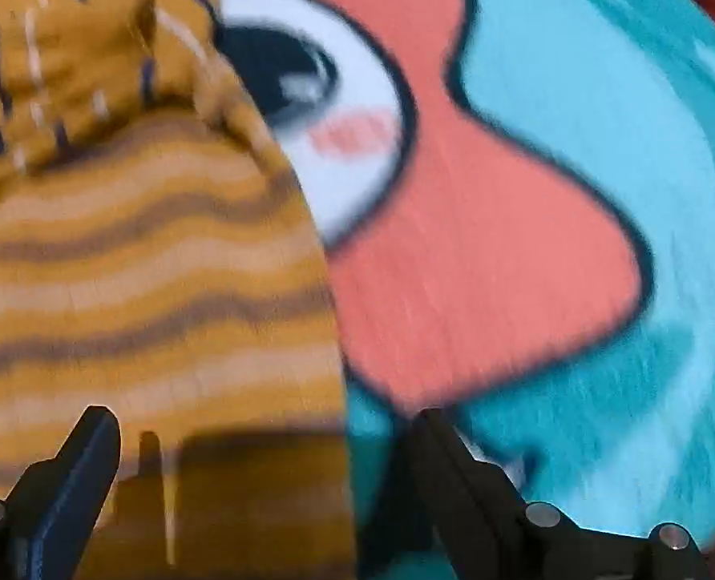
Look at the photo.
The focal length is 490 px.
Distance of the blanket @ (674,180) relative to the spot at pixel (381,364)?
16.8cm
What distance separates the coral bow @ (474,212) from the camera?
17.5cm
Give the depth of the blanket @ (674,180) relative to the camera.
19.5cm
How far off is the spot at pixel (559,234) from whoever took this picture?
17.5cm
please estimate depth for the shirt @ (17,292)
13.8cm
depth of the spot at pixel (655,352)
16.1cm
